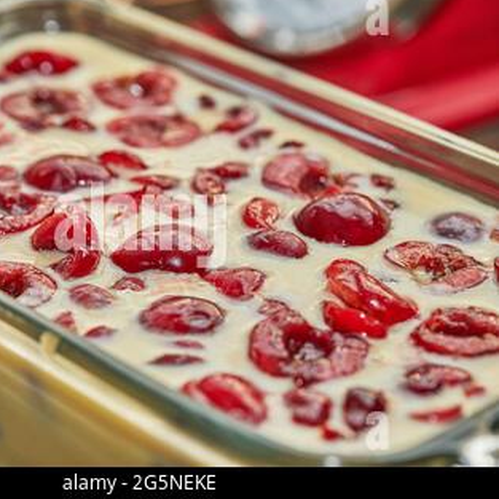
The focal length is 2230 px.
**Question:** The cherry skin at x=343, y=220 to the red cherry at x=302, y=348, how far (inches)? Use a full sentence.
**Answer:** From the cherry skin at x=343, y=220 to the red cherry at x=302, y=348 it is 2.1 inches.

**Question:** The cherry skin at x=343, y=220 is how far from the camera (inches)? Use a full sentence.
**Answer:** Seen from the camera, the cherry skin at x=343, y=220 lies at a depth of 19.8 inches.

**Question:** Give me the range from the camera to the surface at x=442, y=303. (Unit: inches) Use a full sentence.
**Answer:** From the lens, the surface at x=442, y=303 is about 18.9 inches away.

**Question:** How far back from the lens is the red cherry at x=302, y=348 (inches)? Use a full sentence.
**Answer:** The range from the camera to the red cherry at x=302, y=348 is 18.1 inches.

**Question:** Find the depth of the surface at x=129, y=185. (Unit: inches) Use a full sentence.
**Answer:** The distance between the lens and the surface at x=129, y=185 is 21.1 inches.

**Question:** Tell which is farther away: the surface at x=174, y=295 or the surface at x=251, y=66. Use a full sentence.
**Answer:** Between the surface at x=174, y=295 and the surface at x=251, y=66, the more distant from the lens is the surface at x=251, y=66.

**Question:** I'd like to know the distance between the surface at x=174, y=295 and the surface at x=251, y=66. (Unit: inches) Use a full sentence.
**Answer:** The distance separating the surface at x=174, y=295 and the surface at x=251, y=66 is roughly 4.7 inches.

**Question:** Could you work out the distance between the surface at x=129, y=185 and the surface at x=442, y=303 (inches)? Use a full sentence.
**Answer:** The vector from the surface at x=129, y=185 to the surface at x=442, y=303 has a length of 3.6 inches.

